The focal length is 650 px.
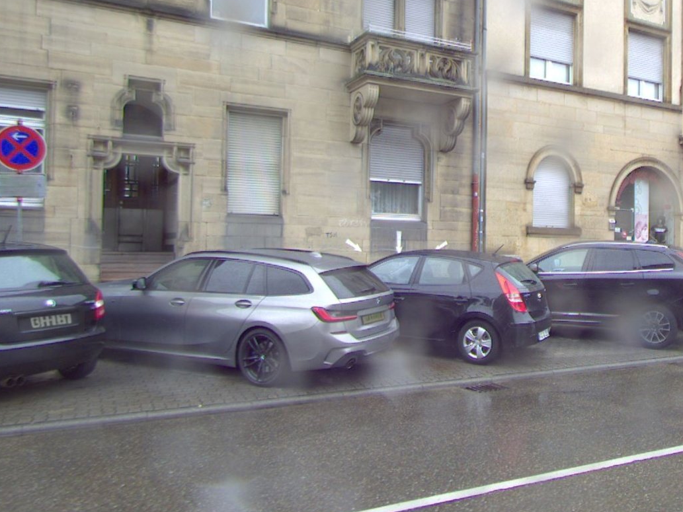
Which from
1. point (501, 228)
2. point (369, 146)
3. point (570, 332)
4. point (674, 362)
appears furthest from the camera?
point (501, 228)

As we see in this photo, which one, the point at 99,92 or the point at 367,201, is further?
the point at 367,201

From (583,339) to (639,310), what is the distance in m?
1.02

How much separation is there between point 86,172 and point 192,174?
179cm

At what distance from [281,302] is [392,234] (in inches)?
303

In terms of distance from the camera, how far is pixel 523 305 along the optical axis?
887 cm

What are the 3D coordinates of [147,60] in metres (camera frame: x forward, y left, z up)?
(13.10, 3.60, 3.58)

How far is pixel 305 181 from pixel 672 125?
1154cm

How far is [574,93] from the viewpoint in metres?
16.7

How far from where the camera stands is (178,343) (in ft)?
27.3

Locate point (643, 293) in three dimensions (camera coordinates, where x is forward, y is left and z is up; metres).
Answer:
(10.16, -5.00, -0.62)

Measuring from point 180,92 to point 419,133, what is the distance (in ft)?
17.3

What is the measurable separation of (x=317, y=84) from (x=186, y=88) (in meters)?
2.65

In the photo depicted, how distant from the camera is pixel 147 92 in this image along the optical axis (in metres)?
13.3

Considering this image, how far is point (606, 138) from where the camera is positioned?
56.4ft

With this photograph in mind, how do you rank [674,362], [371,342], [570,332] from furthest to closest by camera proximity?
[570,332]
[674,362]
[371,342]

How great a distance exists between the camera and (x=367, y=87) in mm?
13551

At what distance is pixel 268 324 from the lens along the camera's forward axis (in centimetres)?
752

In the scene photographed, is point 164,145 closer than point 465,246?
Yes

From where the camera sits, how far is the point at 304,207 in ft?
46.7

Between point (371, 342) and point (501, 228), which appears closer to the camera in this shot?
point (371, 342)

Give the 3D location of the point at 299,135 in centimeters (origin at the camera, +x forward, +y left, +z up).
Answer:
(1415, 86, 246)

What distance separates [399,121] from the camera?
15.1 metres
